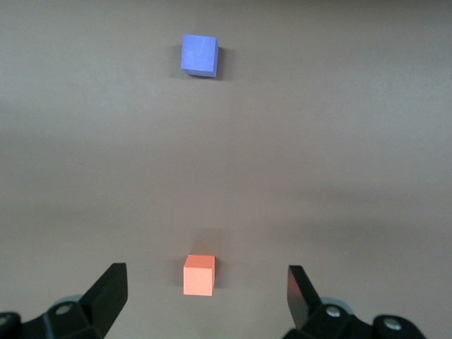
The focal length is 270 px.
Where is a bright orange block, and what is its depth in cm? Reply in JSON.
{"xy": [199, 275], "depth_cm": 57.0}
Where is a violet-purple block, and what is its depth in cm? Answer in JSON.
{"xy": [199, 54], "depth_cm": 49.2}
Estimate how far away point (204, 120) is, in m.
0.570
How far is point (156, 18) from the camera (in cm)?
53.9
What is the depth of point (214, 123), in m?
0.571
